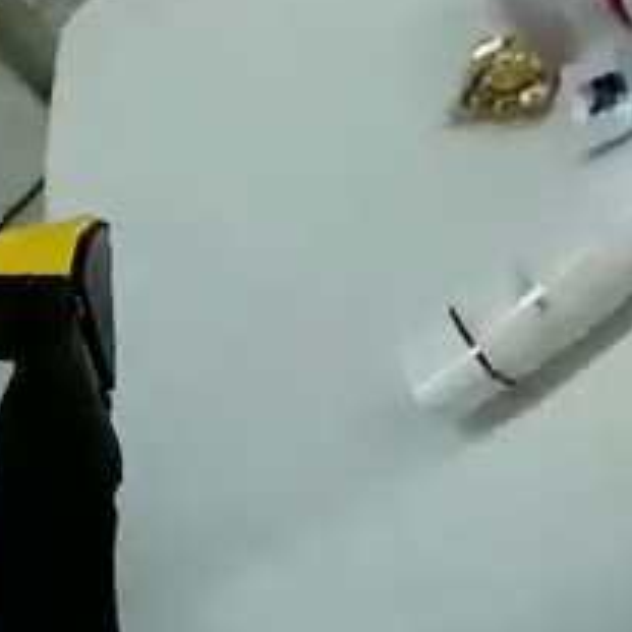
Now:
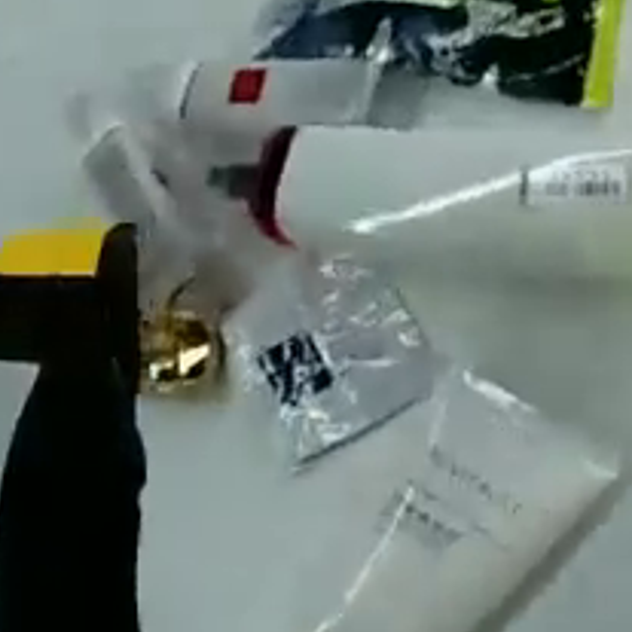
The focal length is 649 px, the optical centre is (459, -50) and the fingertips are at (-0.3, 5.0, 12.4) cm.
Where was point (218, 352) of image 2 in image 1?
[550, 89]
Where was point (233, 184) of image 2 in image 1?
out of view
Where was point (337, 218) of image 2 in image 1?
out of view
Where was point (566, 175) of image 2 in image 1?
out of view
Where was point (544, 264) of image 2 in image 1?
out of view
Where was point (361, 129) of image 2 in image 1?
out of view
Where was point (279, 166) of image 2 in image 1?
out of view
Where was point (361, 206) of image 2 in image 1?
out of view
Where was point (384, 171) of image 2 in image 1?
out of view
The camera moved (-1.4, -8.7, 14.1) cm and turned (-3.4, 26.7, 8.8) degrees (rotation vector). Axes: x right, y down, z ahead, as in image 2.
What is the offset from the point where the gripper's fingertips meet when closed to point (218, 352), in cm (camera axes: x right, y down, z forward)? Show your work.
In image 1: (550, 89)
Lens distortion: too large to triangulate
Depth by eye ≈ 18.9 cm
Right of the camera ≈ -8.7 cm
Down from the camera ≈ 14.5 cm
Offset = (right, down, depth) - fingertips = (-8.7, 14.5, 18.9) - (-0.3, 5.0, 12.4) = (-8.4, 9.5, 6.5) cm
Between the fingers? no
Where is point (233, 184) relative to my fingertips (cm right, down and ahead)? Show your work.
In image 1: out of view, so can't triangulate
Depth by eye ≈ 20.3 cm
Right of the camera ≈ -7.8 cm
Down from the camera ≈ 8.0 cm
Offset = (right, down, depth) - fingertips = (-7.8, 8.0, 20.3) - (-0.3, 5.0, 12.4) = (-7.5, 3.0, 7.9) cm
Between the fingers? no
